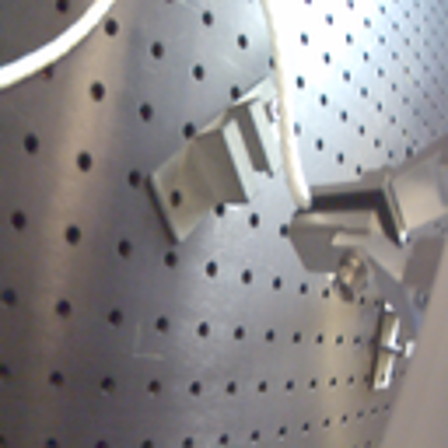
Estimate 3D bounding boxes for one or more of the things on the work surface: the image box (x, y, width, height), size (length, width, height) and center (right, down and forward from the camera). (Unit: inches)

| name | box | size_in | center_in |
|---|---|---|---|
| gray metal bracket | [150, 80, 130, 162] | [3.4, 1.1, 1.1] | [0.2, -1.1, 7.1] |

